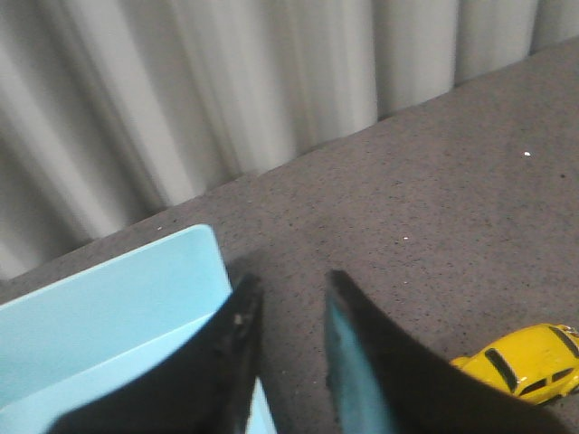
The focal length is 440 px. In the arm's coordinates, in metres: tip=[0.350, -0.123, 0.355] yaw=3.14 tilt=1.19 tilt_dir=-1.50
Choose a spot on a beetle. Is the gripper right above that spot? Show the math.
Beetle: pixel (529, 362)
Where the gripper would land: (288, 325)
Gap right in the picture ≈ 0.131 m
Gap up in the picture ≈ 0.081 m, after correcting for the viewing angle (in raw pixels, the point is below the landing spot)
Picture right, in the arm's axes = (cos(yaw), sin(yaw)) = (cos(3.14), sin(3.14)) = (-1.000, 0.002)
Picture up, in the arm's axes = (-sin(yaw), cos(yaw)) = (-0.002, -1.000)
Move = gap right × picture right + gap up × picture up = 0.131 × (-1.000, 0.002) + 0.081 × (-0.002, -1.000) = (-0.131, -0.081) m
Goal = tip + move = (0.350, -0.123) + (-0.131, -0.081) = (0.219, -0.204) m
Distance to move = √((-0.131)² + (-0.081)²) = 0.154 m
Lined up (within 0.02 m)? 0.154 ≥ 0.02, so no
